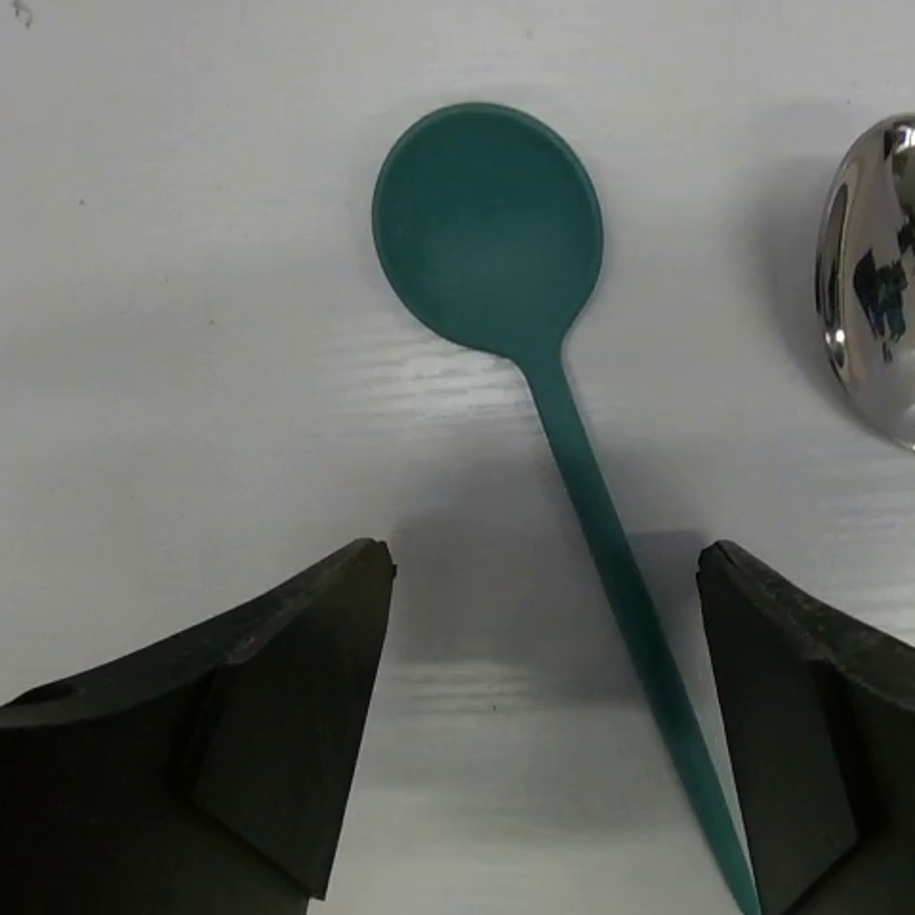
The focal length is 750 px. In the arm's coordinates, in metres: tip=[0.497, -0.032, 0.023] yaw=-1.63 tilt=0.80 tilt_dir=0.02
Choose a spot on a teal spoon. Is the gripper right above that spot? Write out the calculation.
Teal spoon: at (485, 201)
Spot straight below the gripper: (542, 545)
Error right in the image ~ -0.008 m
Error up in the image ~ 0.066 m
Image right, in the arm's axes = (cos(yaw), sin(yaw)) = (cos(-1.63), sin(-1.63)) = (-0.059, -0.998)
Image up, in the arm's axes = (-sin(yaw), cos(yaw)) = (0.998, -0.059)
Move = error right * image right + error up * image up = -0.008 * (-0.059, -0.998) + 0.066 * (0.998, -0.059) = (0.066, 0.004) m
Goal = tip + move = (0.497, -0.032) + (0.066, 0.004) = (0.563, -0.028) m
Distance to move = sqrt(0.066**2 + 0.004**2) = 0.066 m
Lined up (within 0.02 m)? 0.066 >= 0.02, so no
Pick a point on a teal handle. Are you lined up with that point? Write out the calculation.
Teal handle: at (626, 589)
Spot straight below the gripper: (542, 545)
Error right in the image ~ 0.017 m
Error up in the image ~ -0.008 m
Image right, in the arm's axes = (cos(yaw), sin(yaw)) = (cos(-1.63), sin(-1.63)) = (-0.059, -0.998)
Image up, in the arm's axes = (-sin(yaw), cos(yaw)) = (0.998, -0.059)
Move = error right * image right + error up * image up = 0.017 * (-0.059, -0.998) + (-0.008) * (0.998, -0.059) = (-0.009, -0.016) m
Goal = tip + move = (0.497, -0.032) + (-0.009, -0.016) = (0.488, -0.048) m
Distance to move = sqrt((-0.009)**2 + (-0.016)**2) = 0.018 m
Lined up (within 0.02 m)? 0.018 < 0.02, so yes
